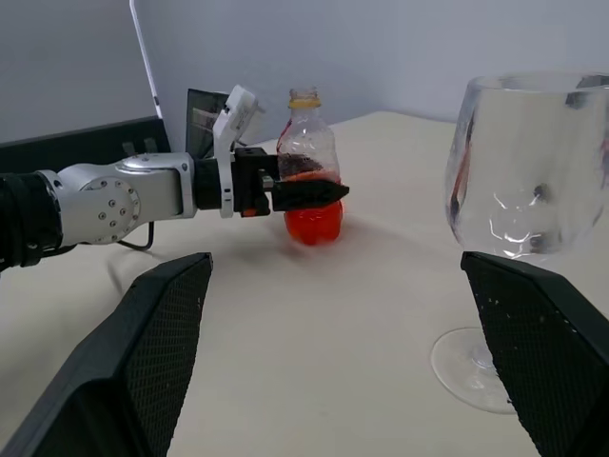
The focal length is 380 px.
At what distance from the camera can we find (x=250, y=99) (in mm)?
327

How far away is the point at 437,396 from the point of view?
247 mm

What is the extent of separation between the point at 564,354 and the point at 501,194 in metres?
0.117

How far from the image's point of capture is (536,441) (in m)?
0.072

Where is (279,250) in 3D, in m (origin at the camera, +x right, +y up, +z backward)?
(-0.023, -0.025, -0.427)

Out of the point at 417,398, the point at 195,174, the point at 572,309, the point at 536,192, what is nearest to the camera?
the point at 572,309

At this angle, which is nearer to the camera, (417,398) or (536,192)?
(536,192)

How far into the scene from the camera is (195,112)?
2.864 feet

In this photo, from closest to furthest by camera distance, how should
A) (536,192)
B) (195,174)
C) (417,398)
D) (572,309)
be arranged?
(572,309) → (536,192) → (417,398) → (195,174)

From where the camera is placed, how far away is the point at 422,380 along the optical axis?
25.9 centimetres

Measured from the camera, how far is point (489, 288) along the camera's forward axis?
9.0 cm

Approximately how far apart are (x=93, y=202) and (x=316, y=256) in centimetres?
22.1

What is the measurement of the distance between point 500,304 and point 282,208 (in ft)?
0.992

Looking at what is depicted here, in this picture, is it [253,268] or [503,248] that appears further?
[253,268]

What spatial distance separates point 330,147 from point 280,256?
0.132 m

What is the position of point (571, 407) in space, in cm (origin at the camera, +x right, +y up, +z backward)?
(4.6, -3.0, -6.3)

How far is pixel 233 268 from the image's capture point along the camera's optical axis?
407 mm

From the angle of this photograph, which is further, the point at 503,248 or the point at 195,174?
the point at 195,174

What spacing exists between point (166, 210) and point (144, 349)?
310 mm

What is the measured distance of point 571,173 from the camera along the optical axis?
6.03 inches

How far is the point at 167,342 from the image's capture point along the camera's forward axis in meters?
0.070

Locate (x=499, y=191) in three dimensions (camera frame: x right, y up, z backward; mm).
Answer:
(89, 16, -165)

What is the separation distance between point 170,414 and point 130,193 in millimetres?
286
